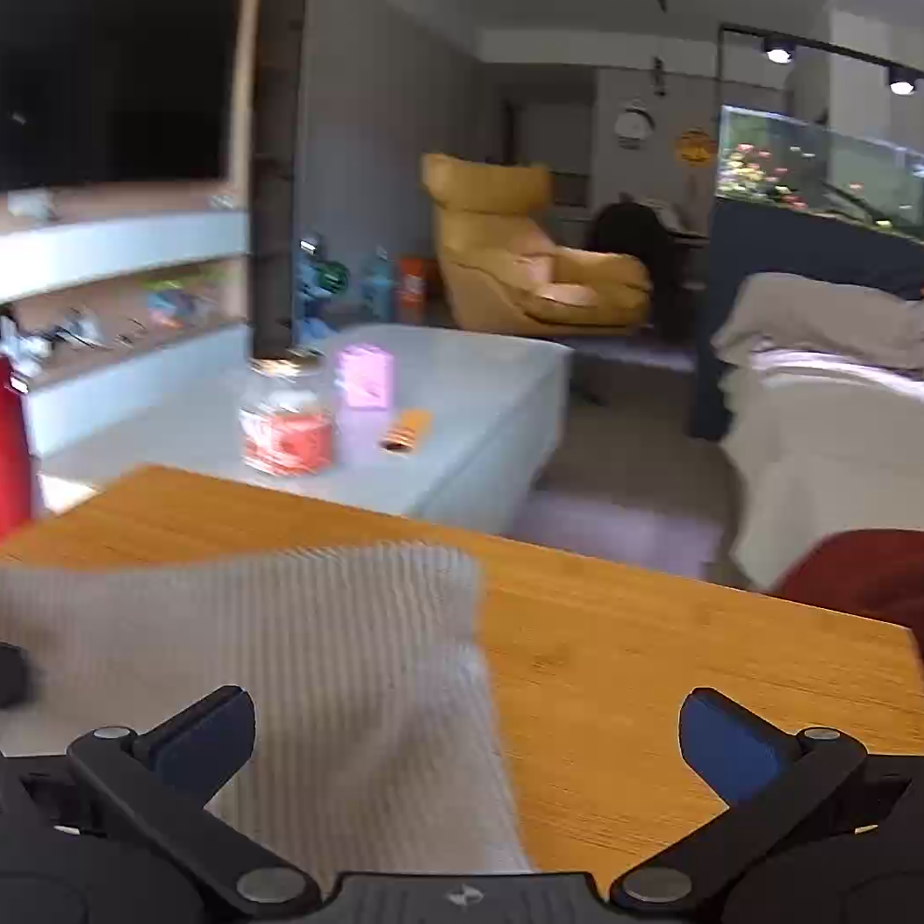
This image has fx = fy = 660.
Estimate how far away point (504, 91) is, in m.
5.049
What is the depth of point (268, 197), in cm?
261.7
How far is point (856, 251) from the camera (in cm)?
175.5
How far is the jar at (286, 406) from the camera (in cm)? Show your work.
Physical span ≈ 14.6 cm
Edge pixels: (286, 353), (286, 476)
Span in the image = 476 - 353 = 123 px
Depth = focal length × physical span / span in the image = 660 × 14.6 / 123 = 78.3 cm
